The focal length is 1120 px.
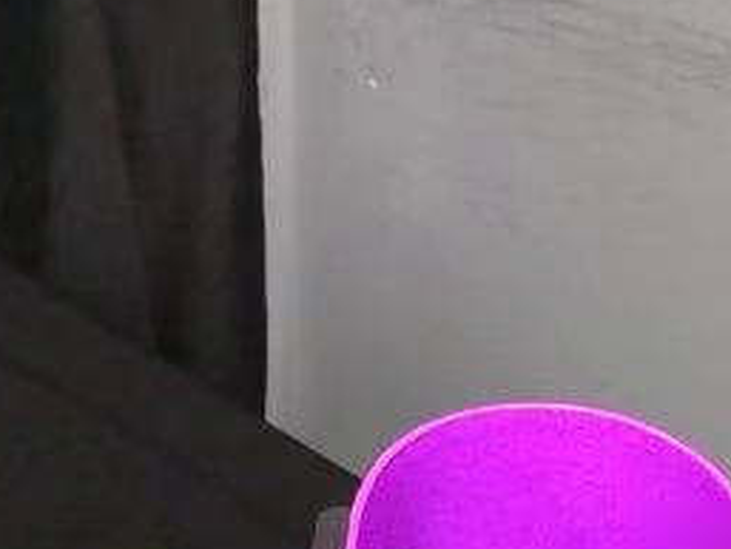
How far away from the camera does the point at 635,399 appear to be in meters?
0.796

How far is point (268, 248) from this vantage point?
3.463 feet

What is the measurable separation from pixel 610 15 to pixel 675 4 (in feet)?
0.163

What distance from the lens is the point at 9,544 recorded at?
0.515m

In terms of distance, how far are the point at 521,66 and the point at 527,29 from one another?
27 millimetres

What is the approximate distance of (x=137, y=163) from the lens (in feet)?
3.013

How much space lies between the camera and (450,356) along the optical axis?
36.42 inches

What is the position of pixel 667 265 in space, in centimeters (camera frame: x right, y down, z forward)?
(20.1, -0.6, 73.6)

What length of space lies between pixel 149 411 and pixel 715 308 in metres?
0.363

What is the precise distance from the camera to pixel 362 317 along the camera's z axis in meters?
0.991

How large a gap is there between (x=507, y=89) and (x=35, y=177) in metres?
0.377

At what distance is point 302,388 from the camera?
3.580ft

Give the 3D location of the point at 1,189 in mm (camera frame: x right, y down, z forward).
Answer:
(-277, -67, 880)

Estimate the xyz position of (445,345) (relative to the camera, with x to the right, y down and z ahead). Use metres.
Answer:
(0.066, 0.057, 0.925)

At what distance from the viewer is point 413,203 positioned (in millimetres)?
894

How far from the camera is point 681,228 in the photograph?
28.28 inches

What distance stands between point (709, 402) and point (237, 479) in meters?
0.355
